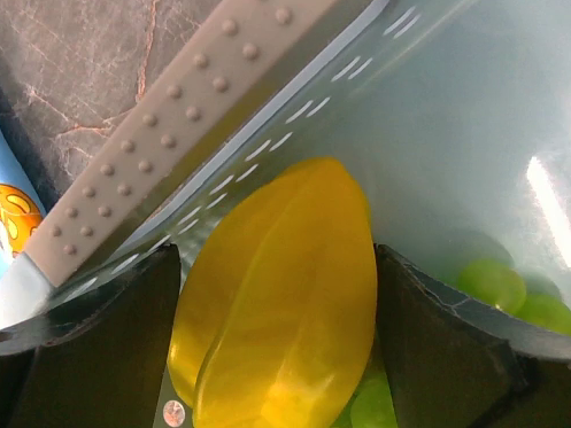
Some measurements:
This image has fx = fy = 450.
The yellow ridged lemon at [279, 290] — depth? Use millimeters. 114 millimeters
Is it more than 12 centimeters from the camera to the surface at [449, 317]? No
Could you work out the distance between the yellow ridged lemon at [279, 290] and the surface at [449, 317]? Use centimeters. 4.3 centimeters
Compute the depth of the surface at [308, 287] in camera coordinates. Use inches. 4.6 inches
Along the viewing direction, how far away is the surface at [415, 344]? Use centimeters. 10.2 centimeters
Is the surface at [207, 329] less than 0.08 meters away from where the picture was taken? No
